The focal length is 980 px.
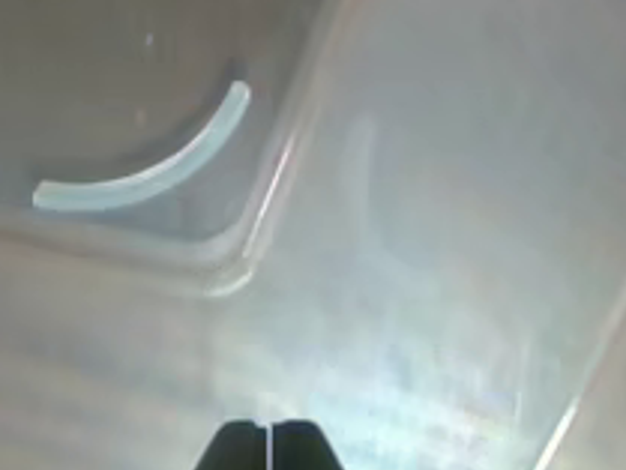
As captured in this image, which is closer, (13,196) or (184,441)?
(13,196)

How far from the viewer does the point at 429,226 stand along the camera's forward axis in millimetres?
172

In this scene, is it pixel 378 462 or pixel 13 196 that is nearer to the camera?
pixel 13 196

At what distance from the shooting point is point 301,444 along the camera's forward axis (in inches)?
3.47

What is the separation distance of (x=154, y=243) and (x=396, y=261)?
0.043 meters

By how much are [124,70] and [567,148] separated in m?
0.076

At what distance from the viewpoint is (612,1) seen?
0.517 feet

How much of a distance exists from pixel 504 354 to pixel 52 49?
100mm

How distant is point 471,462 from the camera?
0.198m

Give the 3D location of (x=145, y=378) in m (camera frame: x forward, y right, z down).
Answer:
(0.177, -0.030, 0.025)

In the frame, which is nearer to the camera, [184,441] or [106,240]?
[106,240]

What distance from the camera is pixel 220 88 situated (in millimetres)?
154

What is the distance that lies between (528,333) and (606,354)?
1.7 cm

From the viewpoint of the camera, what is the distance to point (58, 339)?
17.1cm

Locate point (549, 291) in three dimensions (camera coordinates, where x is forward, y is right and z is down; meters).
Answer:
(0.182, 0.043, 0.010)

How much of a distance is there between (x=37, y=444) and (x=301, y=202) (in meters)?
0.067

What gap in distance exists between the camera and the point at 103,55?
0.486 ft

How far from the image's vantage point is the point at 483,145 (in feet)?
0.545

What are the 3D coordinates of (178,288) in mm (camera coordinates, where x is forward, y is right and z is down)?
(170, -23, 9)

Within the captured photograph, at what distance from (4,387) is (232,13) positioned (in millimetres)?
79

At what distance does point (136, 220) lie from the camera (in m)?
0.162
